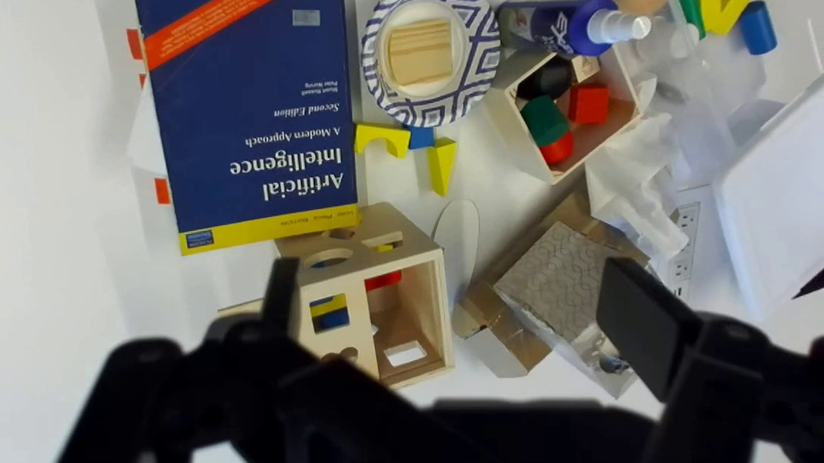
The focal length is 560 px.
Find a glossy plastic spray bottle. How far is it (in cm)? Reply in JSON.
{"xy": [548, 25], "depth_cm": 51.8}
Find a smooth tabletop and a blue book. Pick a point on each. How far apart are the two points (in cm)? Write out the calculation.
Smooth tabletop: pixel (7, 206), depth ≈ 53.6 cm
Blue book: pixel (255, 108), depth ≈ 52.2 cm
Difference across the image ≈ 25.9 cm
Depth difference = 53.6 - 52.2 = 1.4 cm
Total distance = √(difference across the image² + depth difference²) = √(25.9² + 1.4²) = 25.9 cm
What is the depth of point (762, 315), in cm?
75.9
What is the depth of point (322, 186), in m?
0.57
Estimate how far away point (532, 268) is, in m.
0.64
